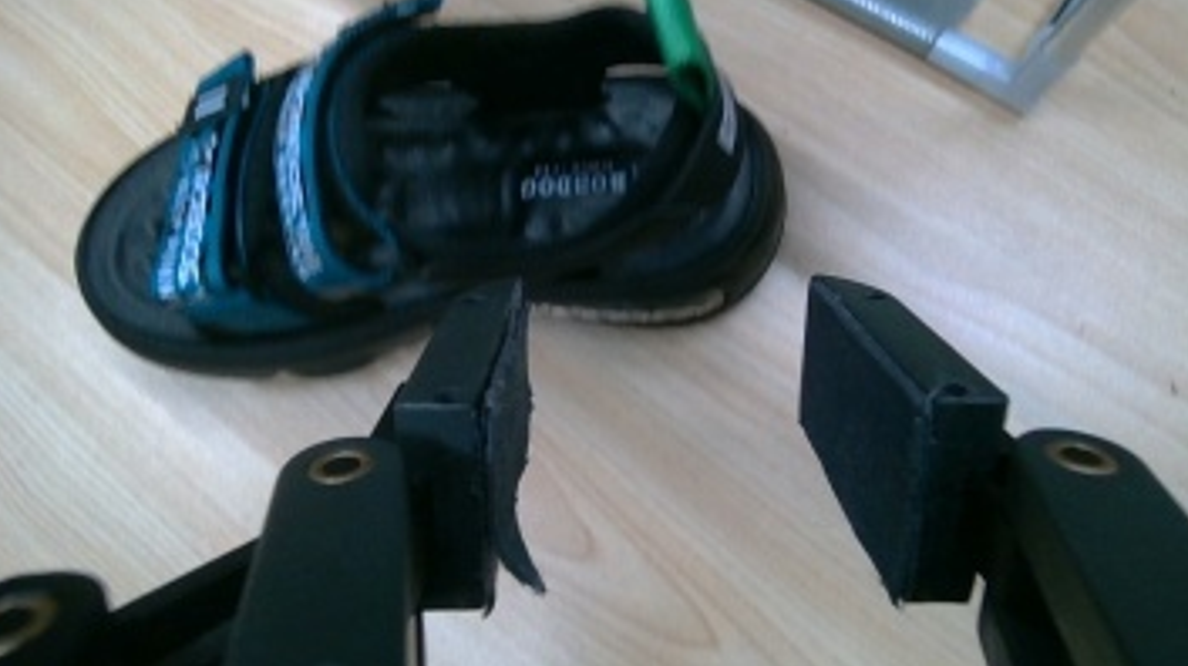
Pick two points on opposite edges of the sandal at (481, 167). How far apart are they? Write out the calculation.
True size ≈ 18.7 cm
Endpoints: (85, 223), (761, 128)
Size in the image = sqrt((761 - 85)^2 + (223 - 128)^2) = 683 px
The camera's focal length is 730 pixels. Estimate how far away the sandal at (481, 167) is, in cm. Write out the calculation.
Distance from the camera = focal length * true size / size in the image = 730 * 18.7 / 683 = 20.0 cm
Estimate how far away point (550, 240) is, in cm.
15.8
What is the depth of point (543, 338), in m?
0.218
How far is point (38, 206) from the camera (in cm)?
24.0
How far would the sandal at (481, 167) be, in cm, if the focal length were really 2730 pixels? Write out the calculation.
Distance from the camera = focal length * true size / size in the image = 2730 * 18.7 / 683 = 74.7 cm
